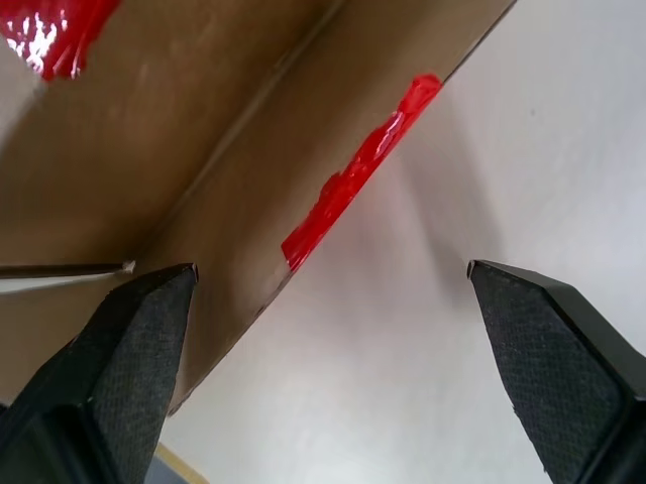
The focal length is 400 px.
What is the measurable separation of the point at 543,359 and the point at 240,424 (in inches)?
3.76

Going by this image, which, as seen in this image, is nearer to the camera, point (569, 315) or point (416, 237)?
point (569, 315)

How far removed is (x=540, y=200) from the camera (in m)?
0.108

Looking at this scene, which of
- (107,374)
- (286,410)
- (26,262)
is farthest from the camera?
(286,410)

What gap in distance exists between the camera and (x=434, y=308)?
0.381 ft

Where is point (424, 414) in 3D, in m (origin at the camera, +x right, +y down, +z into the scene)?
(0.033, 0.053, 0.120)

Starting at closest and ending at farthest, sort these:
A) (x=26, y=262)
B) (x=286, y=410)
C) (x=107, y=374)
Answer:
1. (x=107, y=374)
2. (x=26, y=262)
3. (x=286, y=410)

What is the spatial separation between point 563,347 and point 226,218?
8.1 centimetres

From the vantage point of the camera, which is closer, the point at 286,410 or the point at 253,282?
the point at 253,282

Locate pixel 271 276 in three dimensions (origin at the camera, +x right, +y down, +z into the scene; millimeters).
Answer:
(-10, 8, 89)

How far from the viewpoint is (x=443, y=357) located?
0.383ft

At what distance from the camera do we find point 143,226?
0.377ft

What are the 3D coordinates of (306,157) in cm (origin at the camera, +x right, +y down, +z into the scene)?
(-0.2, -2.0, 9.5)

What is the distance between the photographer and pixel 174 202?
0.390 ft

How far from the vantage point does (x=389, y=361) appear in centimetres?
12.1

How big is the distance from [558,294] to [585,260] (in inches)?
1.69

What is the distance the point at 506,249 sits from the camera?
0.111 metres

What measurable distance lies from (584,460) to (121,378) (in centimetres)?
7.6

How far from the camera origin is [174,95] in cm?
8.6

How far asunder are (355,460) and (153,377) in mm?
81

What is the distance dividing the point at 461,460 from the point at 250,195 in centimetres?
10.1

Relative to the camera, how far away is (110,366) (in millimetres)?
61

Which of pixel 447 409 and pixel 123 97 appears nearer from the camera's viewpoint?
pixel 123 97
